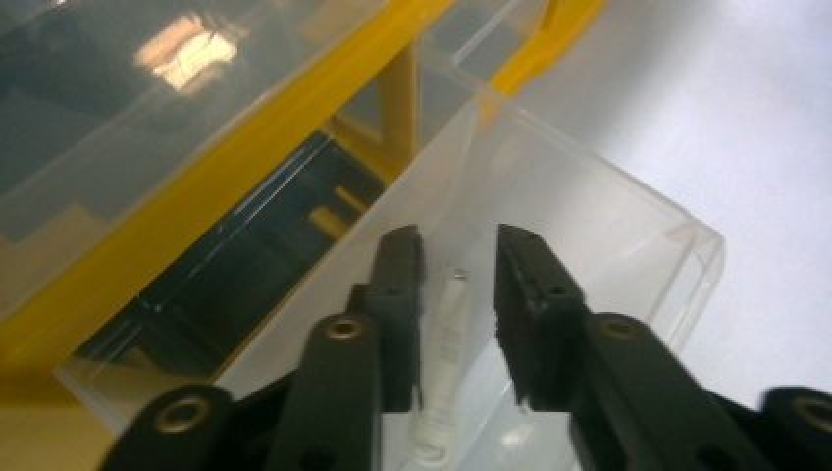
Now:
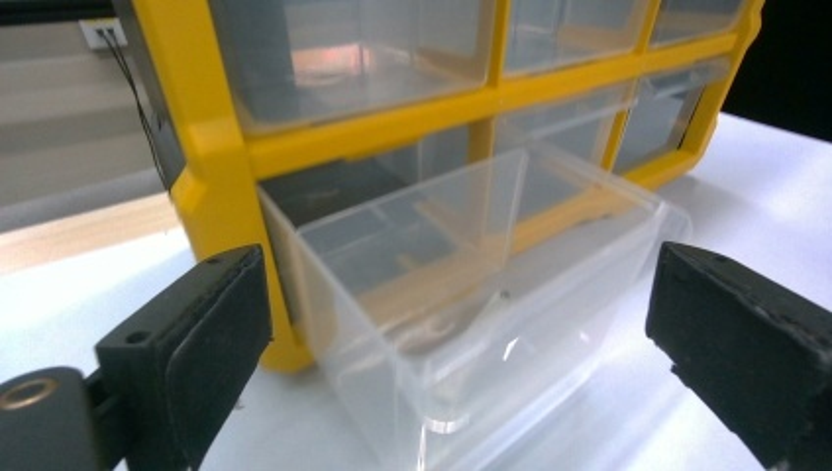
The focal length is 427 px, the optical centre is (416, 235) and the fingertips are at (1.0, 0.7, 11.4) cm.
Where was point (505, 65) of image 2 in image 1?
out of view
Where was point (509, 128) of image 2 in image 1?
[435, 54]
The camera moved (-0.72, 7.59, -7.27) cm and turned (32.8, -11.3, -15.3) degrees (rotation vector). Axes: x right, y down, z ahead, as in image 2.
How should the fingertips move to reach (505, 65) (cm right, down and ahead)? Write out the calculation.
Match in image 1: out of view, so can't triangulate
Estimated depth ~ 20.4 cm
Right of the camera = (x - centre x) * depth / focal length = (505 - 416) * 20.4 / 427 = 4.3 cm
Down from the camera = (y - centre y) * depth / focal length = (65 - 235) * 20.4 / 427 = -8.1 cm
Offset = (right, down, depth) - fingertips = (4.3, -8.1, 20.4) - (1.0, 0.7, 11.4) = (3.3, -8.8, 9.0) cm
If I closed now, would that point be between the fingertips? no
